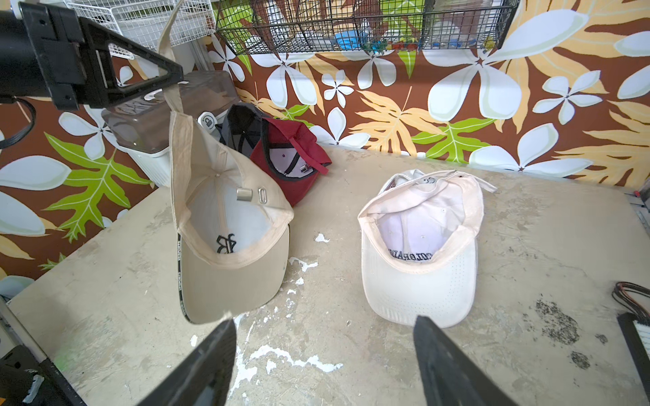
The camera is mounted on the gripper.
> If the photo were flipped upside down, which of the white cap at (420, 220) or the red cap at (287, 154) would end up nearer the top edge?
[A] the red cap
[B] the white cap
[B]
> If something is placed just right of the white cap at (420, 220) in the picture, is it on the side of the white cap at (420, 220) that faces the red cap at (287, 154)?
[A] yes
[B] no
[B]
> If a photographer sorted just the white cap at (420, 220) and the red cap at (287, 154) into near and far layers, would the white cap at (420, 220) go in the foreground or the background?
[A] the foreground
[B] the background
[A]
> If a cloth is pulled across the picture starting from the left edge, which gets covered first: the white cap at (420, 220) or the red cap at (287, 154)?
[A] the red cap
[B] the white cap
[A]
